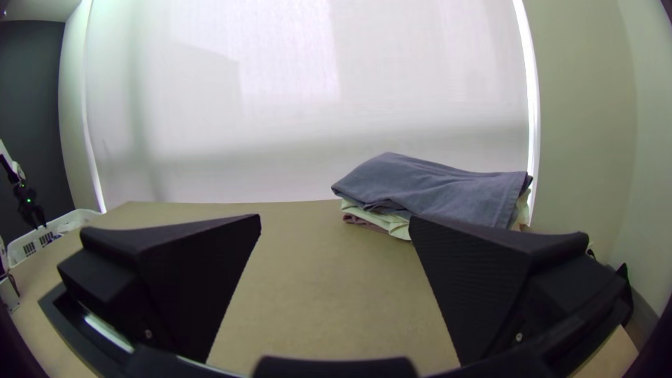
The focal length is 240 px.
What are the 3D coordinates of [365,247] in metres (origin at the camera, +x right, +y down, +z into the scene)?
(0.045, 0.134, 0.353)

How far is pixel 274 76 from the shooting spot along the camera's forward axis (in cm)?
61.4

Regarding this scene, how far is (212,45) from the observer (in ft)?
1.98

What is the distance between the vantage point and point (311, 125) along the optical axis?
2.086 feet

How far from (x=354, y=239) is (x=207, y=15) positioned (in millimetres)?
764

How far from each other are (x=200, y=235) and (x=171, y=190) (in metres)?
0.88

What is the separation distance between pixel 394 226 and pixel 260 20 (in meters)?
0.63

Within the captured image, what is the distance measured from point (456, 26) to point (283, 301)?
2.405 feet

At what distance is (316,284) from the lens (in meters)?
0.28

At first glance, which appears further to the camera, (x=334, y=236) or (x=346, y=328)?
(x=334, y=236)

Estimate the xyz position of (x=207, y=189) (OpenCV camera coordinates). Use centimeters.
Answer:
(-42.5, 9.5, 70.9)

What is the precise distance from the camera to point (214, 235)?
0.07m

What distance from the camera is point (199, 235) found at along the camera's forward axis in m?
0.06

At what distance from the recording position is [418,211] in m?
0.31

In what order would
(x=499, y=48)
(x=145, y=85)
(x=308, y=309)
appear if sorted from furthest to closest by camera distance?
(x=145, y=85)
(x=499, y=48)
(x=308, y=309)

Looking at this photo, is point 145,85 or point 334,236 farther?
point 145,85

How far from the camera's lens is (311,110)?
0.63 metres

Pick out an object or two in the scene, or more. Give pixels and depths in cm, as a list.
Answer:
- pale blind [280, 104]: 63.0 cm
